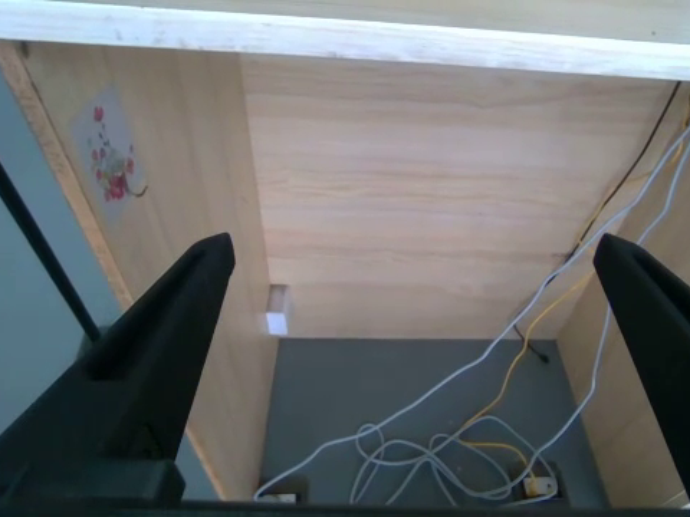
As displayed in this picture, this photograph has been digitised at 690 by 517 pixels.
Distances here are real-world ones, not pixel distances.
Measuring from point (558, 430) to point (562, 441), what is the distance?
2.7 centimetres

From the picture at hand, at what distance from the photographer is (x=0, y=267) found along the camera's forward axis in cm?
142.9

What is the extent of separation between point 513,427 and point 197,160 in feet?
3.118

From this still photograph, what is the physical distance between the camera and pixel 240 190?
77.2cm

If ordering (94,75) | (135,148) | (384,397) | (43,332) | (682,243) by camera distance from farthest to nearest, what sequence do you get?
(43,332) → (384,397) → (682,243) → (135,148) → (94,75)

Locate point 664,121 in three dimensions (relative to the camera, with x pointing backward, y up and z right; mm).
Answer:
(-809, 240, 560)

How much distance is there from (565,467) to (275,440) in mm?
663

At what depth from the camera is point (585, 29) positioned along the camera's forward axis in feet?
0.700

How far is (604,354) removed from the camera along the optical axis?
1043 millimetres

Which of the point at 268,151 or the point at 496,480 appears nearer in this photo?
the point at 268,151

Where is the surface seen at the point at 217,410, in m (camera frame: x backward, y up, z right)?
(-0.658, -0.202, -0.165)

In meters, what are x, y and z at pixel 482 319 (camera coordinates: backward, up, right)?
(-1.216, -0.158, 0.356)

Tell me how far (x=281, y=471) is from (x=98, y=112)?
916 mm

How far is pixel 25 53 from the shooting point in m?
0.255

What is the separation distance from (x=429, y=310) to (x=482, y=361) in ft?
0.658

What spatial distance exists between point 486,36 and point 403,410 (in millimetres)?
1047

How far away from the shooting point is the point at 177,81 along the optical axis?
18.96 inches

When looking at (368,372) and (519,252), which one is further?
(368,372)

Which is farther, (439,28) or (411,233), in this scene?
(411,233)

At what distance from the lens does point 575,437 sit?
1.107 meters

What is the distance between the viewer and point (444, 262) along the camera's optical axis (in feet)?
3.503

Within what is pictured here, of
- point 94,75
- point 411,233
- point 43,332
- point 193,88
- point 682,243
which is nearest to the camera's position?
point 94,75

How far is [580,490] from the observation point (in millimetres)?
1039
